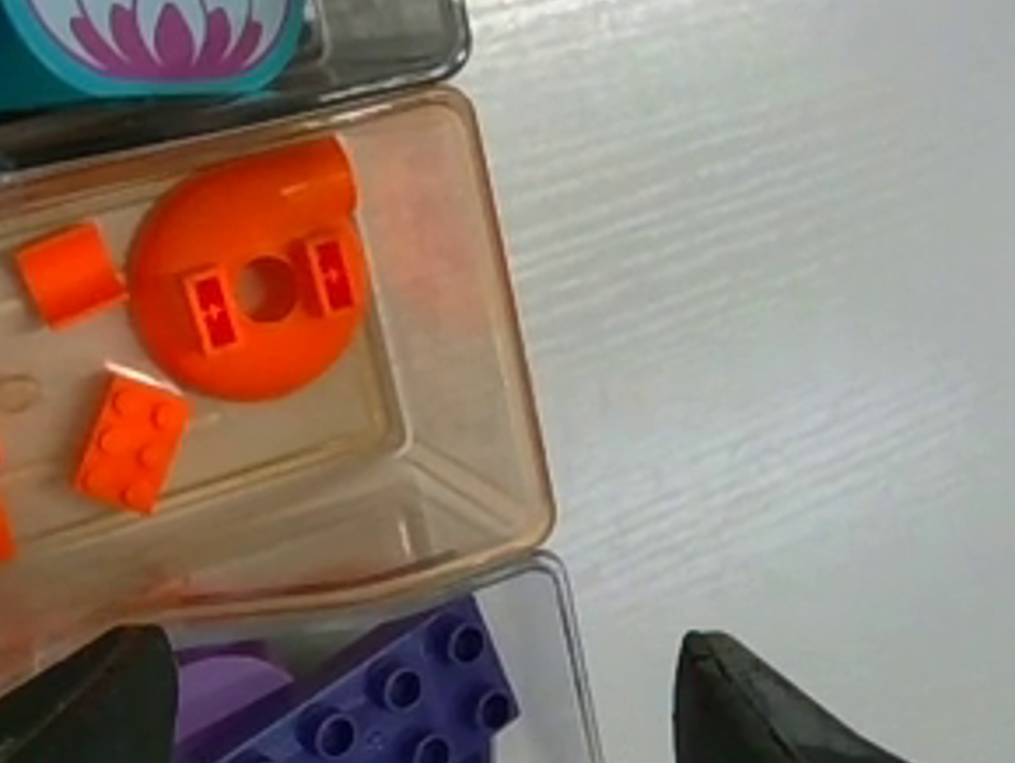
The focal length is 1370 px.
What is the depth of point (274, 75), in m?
0.232
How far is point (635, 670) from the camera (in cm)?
33.3
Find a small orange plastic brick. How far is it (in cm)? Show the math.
Pixel: (138, 428)
Edge pixels: (112, 502), (154, 387)
Span in pixels = sqrt((154 - 112)^2 + (502 - 387)^2) = 122 px
Actual span: about 2.4 cm
Distance = focal length * actual span / span in pixels = 1370 * 2.4 / 122 = 27.0 cm
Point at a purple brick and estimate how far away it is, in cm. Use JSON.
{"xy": [379, 743], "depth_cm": 26.1}
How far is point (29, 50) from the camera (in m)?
0.195
